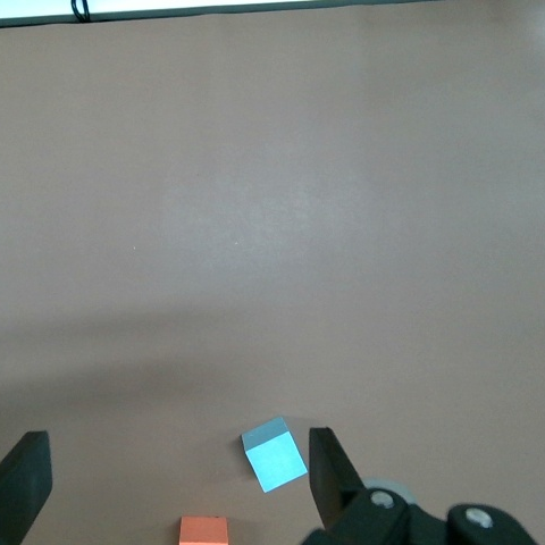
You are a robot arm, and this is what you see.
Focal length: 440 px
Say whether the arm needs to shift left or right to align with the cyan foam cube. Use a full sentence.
To line up with the cyan foam cube, the gripper must shift right.
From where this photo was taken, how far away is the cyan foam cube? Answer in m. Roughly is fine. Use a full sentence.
The depth at the cyan foam cube is 0.55 metres.
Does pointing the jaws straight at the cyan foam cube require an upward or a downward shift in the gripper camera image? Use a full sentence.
In my own camera frame, to point at the cyan foam cube I have to go down.
